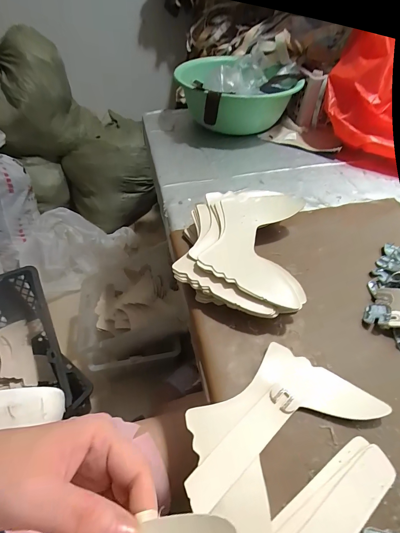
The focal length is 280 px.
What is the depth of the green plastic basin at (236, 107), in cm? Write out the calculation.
Endpoints: (173, 74), (284, 111)
Real size ~ 31.4 cm
Size in the image = sqrt((284 - 173)**2 + (111 - 74)**2) = 117 px
Distance from the camera = focal length * real size / size in the image = 280 * 31.4 / 117 = 75.1 cm
